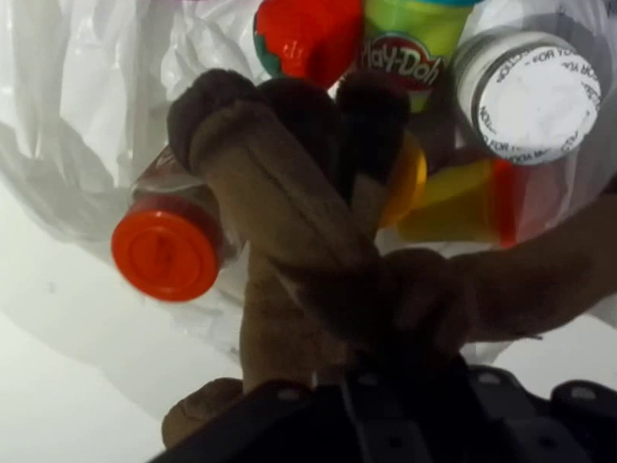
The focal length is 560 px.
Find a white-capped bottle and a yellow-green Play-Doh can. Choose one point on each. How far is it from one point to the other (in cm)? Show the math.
White-capped bottle: pixel (536, 100), depth ≈ 20.3 cm
Yellow-green Play-Doh can: pixel (413, 42), depth ≈ 22.2 cm
Gap in the image plane ≈ 5.0 cm
Depth gap = 22.2 - 20.3 = 1.9 cm
Distance = sqrt(gap in the image plane^2 + depth gap^2) = sqrt(5.0^2 + 1.9^2) = 5.3 cm
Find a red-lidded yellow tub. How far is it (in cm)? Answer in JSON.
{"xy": [452, 205], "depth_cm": 26.3}
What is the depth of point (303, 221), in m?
0.13
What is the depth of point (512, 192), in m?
0.25
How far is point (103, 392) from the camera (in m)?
0.44
